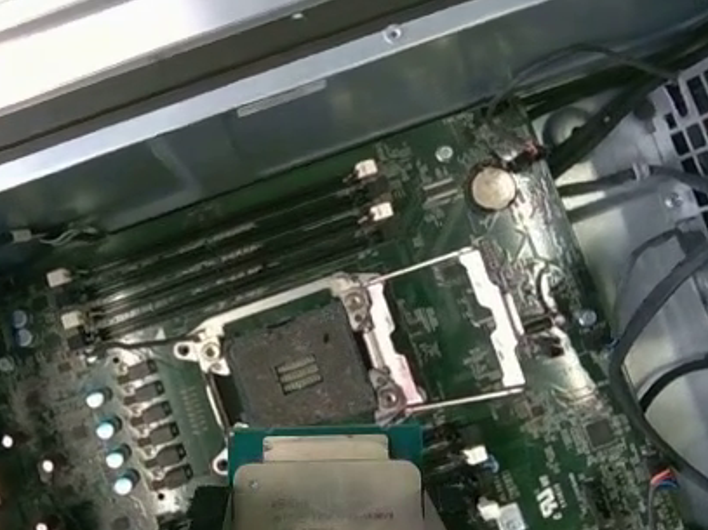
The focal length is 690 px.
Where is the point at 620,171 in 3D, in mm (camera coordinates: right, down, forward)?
(131, -47, 353)

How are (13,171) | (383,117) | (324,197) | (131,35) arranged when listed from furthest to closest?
(131,35), (324,197), (383,117), (13,171)

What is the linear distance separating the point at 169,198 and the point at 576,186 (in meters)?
0.20

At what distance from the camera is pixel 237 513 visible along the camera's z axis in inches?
6.07

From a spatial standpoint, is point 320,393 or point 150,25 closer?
point 320,393

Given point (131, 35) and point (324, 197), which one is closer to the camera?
point (324, 197)

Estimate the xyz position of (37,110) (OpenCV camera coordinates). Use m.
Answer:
(-0.082, -0.040, 0.170)

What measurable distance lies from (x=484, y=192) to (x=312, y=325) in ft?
0.33

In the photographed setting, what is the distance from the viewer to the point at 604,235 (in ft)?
1.15

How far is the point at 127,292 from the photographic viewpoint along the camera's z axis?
0.31 metres

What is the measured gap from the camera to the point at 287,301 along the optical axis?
1.049 feet

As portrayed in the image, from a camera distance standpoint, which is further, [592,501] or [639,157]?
[639,157]

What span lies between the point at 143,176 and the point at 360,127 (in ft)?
0.32

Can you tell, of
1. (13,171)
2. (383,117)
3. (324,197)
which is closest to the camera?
(13,171)

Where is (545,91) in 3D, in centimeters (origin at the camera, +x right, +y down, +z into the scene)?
(9.4, -8.7, 35.1)

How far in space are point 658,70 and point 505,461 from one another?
0.633ft

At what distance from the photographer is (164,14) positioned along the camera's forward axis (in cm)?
34.9

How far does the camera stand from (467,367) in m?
0.33

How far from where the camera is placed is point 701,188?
32.8cm

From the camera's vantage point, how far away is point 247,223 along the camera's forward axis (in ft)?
1.05

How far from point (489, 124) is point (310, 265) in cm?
10.8

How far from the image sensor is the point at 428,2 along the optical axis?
0.592 ft

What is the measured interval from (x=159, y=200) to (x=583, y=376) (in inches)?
8.35
